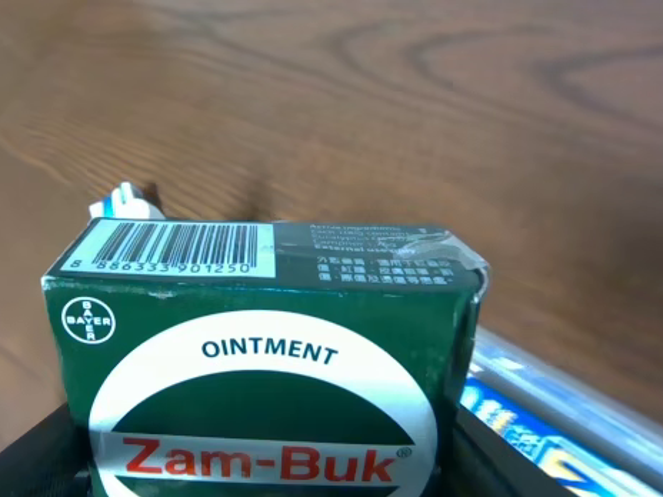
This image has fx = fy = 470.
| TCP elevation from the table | 8.8 inches. |
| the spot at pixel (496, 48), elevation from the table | 0.0 inches. |
